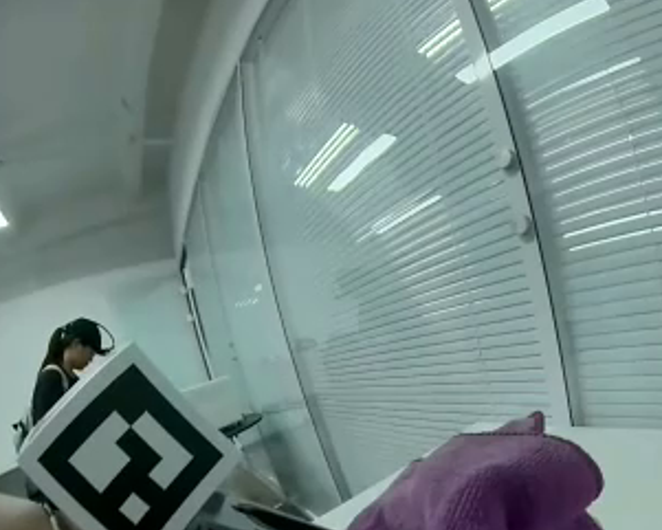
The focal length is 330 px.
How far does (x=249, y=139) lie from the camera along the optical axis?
159.4 centimetres

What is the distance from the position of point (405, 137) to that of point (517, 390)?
0.562m

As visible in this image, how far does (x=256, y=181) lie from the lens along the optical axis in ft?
5.075

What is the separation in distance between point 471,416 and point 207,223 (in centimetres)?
238.2

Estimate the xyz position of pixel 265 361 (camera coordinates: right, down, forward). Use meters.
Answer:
(-0.361, 0.484, 1.783)

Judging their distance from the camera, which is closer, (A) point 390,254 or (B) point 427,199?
(B) point 427,199

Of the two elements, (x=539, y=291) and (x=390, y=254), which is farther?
(x=390, y=254)

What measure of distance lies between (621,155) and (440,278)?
0.388 metres

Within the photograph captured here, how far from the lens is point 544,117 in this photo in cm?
45.1

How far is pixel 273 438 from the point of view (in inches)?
80.48

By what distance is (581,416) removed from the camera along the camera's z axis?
0.378 meters

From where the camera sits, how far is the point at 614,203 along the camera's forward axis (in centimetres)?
35.6

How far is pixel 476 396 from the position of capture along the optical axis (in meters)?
0.572

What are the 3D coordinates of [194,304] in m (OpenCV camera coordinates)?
(-1.674, 0.411, 4.308)

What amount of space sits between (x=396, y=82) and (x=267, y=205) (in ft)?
2.682

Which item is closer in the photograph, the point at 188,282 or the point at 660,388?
the point at 660,388

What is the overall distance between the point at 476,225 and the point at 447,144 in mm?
170

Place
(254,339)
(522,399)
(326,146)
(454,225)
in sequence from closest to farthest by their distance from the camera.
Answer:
1. (522,399)
2. (454,225)
3. (326,146)
4. (254,339)

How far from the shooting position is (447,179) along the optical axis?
61.9 centimetres

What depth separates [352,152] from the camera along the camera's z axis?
896mm

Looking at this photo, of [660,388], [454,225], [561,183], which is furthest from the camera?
[454,225]

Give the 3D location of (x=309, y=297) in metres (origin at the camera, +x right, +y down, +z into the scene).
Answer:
(-0.076, 0.109, 1.192)

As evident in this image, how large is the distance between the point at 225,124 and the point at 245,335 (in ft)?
3.810
